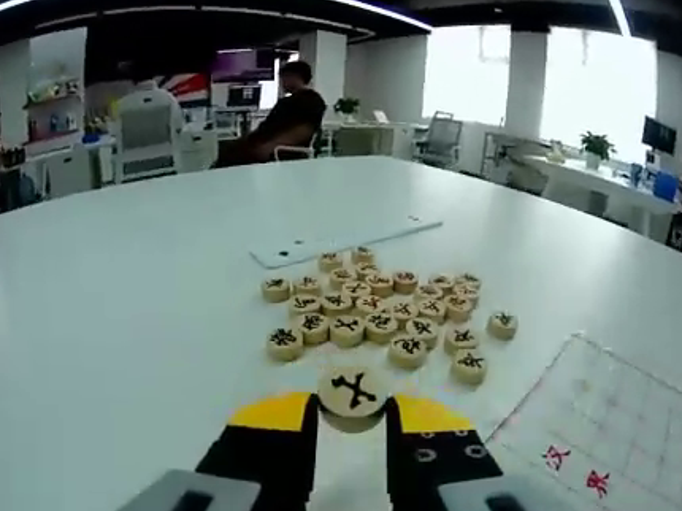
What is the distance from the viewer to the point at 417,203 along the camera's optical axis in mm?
601

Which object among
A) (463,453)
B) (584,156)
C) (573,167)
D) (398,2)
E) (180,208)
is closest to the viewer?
(463,453)

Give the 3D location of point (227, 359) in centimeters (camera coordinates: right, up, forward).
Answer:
(-8.0, -7.4, 22.1)

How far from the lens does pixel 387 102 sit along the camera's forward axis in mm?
5846

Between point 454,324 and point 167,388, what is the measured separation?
0.23 metres

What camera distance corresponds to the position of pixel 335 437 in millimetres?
170

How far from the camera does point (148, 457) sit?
0.14m

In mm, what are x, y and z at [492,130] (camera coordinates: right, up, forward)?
(2223, 1804, 4329)

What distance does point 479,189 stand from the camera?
757 millimetres

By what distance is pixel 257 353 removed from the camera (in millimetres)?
231

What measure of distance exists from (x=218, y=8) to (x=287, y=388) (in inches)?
222.88

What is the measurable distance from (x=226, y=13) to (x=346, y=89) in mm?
3099

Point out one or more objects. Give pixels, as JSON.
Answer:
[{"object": "paper chessboard", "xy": [635, 445]}, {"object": "white strip", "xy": [344, 242]}, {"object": "big white table", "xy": [48, 341]}]

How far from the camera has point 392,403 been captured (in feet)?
0.35

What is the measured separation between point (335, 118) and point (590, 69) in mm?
3667

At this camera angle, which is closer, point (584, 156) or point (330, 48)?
point (584, 156)

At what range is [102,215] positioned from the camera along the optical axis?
0.49 metres

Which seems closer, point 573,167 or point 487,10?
point 573,167
